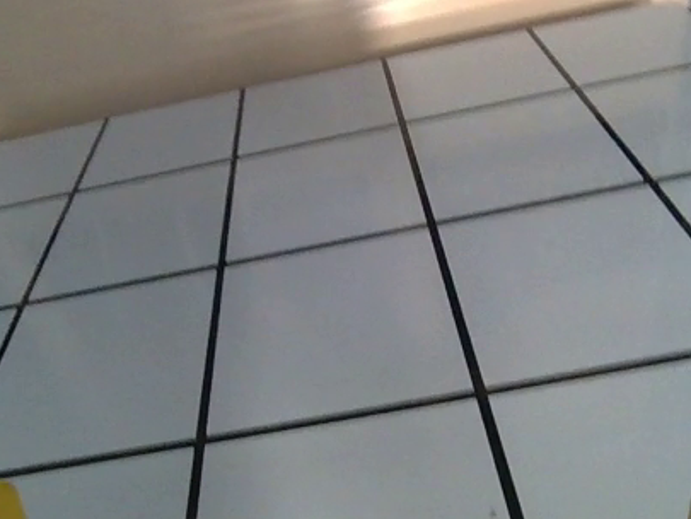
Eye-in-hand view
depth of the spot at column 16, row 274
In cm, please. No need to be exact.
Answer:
34
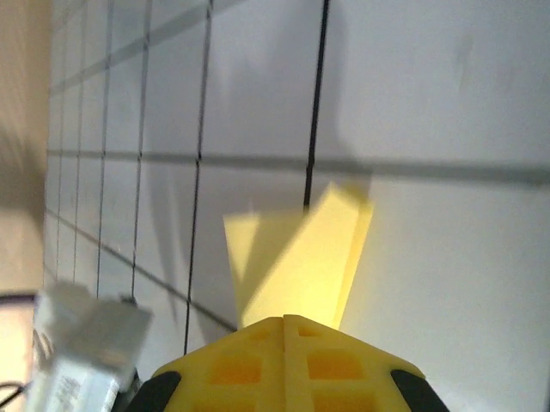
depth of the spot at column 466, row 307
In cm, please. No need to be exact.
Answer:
11
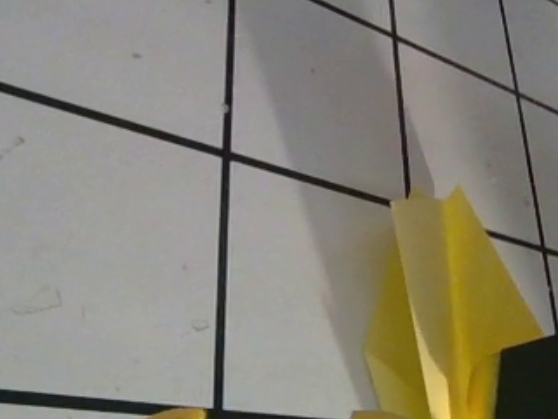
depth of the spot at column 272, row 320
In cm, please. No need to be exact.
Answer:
26
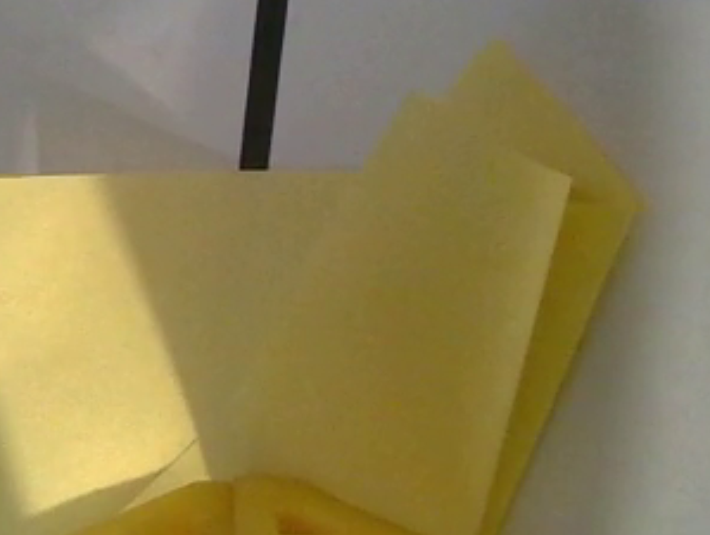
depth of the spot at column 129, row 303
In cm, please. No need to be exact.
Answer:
10
